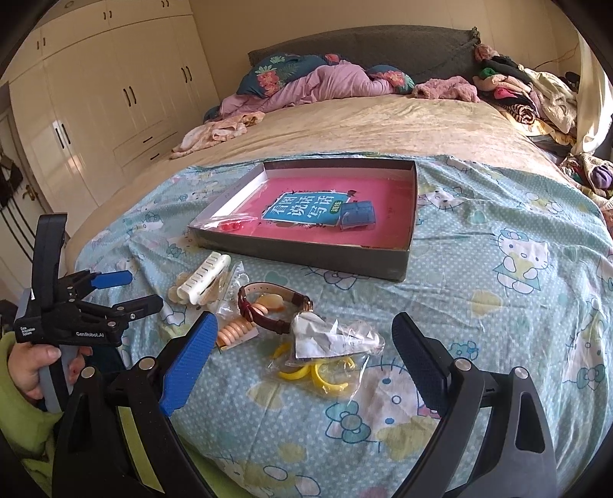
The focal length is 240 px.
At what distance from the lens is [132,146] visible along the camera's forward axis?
5.410ft

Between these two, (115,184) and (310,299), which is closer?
(310,299)

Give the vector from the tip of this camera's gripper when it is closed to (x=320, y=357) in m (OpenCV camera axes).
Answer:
(0.012, 0.046, 0.041)

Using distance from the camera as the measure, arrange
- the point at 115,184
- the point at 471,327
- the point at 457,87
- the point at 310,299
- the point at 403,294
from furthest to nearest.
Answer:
the point at 115,184 → the point at 457,87 → the point at 310,299 → the point at 403,294 → the point at 471,327

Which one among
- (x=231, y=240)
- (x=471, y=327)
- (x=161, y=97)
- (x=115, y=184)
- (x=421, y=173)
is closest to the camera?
(x=471, y=327)

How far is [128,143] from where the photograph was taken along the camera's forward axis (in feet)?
5.22

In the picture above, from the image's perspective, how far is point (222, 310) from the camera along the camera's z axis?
8.36 inches

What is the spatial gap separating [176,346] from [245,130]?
3.665 ft

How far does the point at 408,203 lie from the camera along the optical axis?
30.8cm

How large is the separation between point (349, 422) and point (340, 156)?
48.2cm

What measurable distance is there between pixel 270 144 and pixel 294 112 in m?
0.61

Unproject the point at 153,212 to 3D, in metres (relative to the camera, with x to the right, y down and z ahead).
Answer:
(-0.367, -0.095, 0.483)

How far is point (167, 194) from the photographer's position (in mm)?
571

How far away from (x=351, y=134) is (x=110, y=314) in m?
0.67

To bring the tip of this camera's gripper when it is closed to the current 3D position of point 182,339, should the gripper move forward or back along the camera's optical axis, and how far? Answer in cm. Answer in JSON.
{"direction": "back", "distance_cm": 4.4}

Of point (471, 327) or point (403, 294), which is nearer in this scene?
point (471, 327)

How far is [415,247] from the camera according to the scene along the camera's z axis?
24.9 cm

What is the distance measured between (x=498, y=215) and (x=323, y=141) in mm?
488

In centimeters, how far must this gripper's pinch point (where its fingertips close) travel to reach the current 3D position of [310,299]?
10.5

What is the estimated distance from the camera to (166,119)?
1.90 m

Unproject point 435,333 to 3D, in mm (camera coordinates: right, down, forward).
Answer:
(113, 71, 171)

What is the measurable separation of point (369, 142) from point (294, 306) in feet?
1.57

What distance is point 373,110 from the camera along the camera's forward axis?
836 mm

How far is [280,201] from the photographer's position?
387 mm

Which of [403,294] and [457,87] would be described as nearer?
[403,294]

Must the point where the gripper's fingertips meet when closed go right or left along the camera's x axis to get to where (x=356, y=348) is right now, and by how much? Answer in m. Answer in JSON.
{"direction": "right", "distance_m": 0.039}

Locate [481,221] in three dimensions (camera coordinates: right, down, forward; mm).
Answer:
(236, -40, 247)
